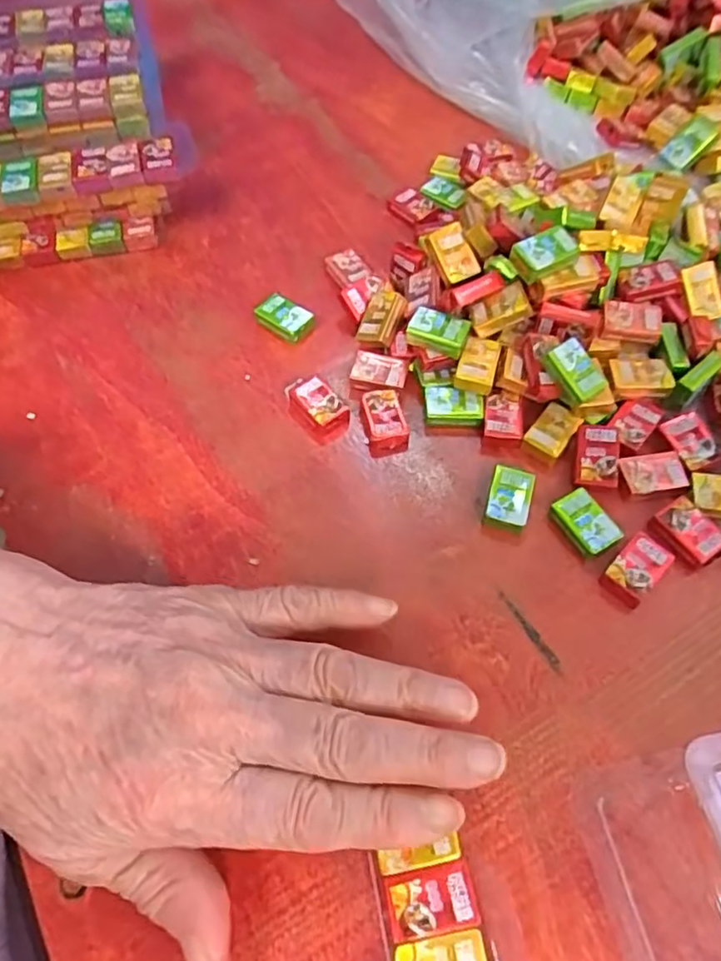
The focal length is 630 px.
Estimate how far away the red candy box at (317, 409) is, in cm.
28.1
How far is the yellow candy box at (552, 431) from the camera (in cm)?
27.0
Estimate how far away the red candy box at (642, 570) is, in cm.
24.1
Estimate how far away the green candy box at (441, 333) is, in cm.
28.0
